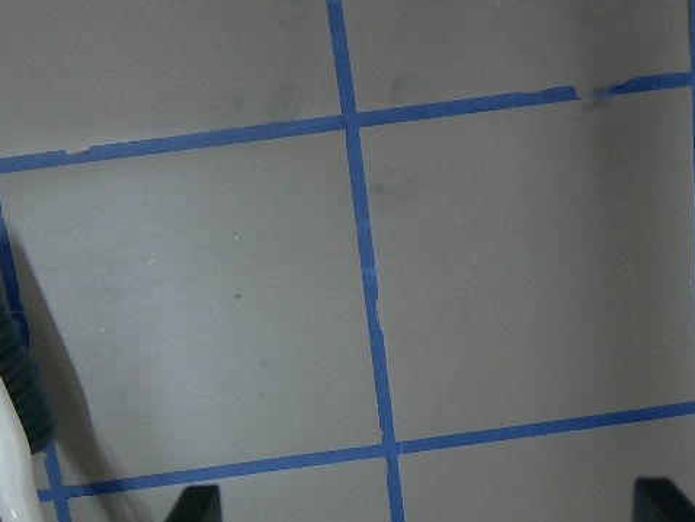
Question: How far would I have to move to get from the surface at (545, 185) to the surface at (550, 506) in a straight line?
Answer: Approximately 0.24 meters

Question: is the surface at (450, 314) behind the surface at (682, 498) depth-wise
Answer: Yes

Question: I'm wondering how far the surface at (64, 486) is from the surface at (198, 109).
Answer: Approximately 0.29 meters

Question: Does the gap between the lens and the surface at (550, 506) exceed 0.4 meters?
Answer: Yes

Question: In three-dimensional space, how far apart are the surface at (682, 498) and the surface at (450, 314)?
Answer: Approximately 0.35 meters

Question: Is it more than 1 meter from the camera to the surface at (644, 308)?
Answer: No

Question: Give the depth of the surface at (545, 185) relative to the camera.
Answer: Approximately 0.46 meters

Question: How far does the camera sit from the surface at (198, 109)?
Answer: Approximately 0.45 meters

